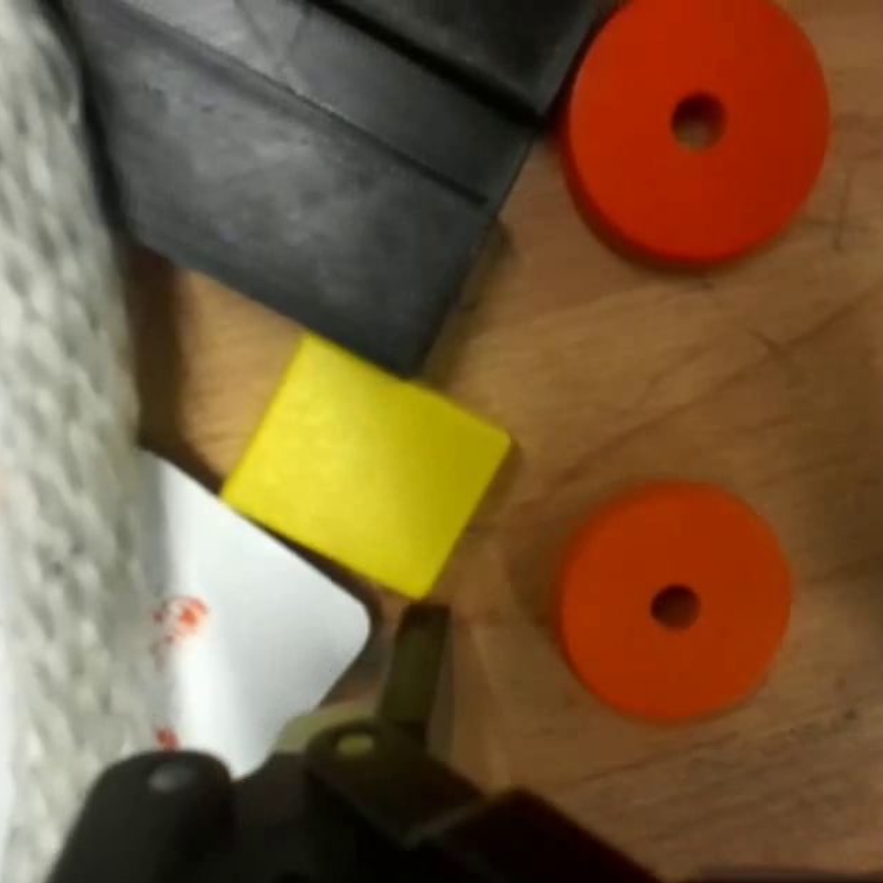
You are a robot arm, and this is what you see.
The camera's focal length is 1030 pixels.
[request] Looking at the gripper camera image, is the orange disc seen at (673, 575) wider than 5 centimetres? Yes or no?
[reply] no
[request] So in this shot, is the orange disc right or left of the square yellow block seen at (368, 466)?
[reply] right
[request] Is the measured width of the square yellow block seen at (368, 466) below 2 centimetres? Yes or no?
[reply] no
